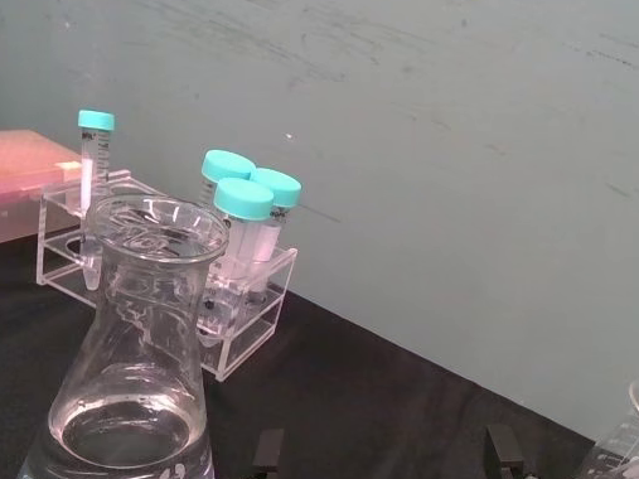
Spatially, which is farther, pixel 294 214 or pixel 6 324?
pixel 294 214

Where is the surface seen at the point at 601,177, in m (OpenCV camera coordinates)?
(0.334, -0.074, 0.570)

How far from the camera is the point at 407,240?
683 mm

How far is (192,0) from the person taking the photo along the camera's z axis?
707mm

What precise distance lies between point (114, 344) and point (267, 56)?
1.940ft

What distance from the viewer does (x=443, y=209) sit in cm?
65.3

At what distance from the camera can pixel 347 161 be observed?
0.685m

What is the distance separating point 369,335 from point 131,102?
58.6 centimetres

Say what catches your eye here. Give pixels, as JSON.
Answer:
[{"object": "beaker", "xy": [125, 391]}]

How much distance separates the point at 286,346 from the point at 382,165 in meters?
0.360

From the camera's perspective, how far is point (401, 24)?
0.609m

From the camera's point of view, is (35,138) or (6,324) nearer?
(6,324)

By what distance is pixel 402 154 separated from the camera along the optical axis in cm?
65.3

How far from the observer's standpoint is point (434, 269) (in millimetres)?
680

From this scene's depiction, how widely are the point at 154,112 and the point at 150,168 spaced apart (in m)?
0.088

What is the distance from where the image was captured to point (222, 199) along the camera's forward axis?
0.949ft

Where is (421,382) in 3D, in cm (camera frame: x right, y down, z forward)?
(8.0, 11.3, 38.1)
